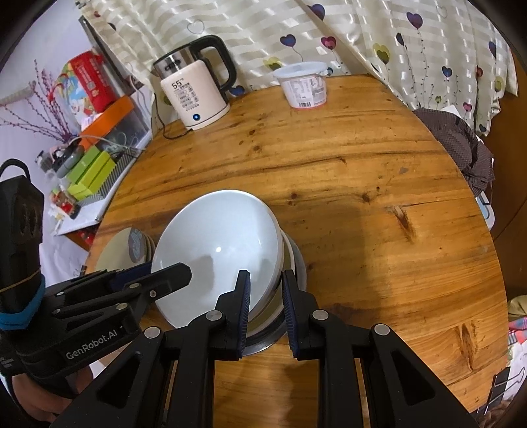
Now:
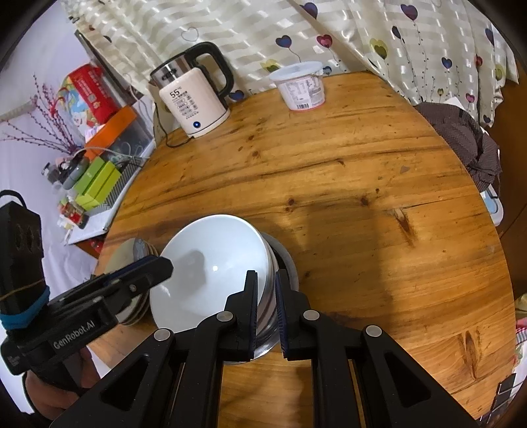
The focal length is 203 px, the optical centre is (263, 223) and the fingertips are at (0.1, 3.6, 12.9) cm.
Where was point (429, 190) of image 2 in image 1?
[427, 191]
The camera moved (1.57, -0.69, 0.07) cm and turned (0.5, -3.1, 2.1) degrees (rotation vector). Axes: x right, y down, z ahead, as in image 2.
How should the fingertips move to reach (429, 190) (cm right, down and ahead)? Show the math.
In image 1: (427, 191)
Lens distortion: too large to triangulate
Depth ≈ 17.7 cm
Right of the camera ≈ 19.7 cm
Down from the camera ≈ -4.0 cm
Offset = (right, down, depth) - fingertips = (19.7, -4.0, 17.7) - (0.1, 3.6, 12.9) = (19.6, -7.6, 4.8) cm
Is that point where the fingertips would close? no
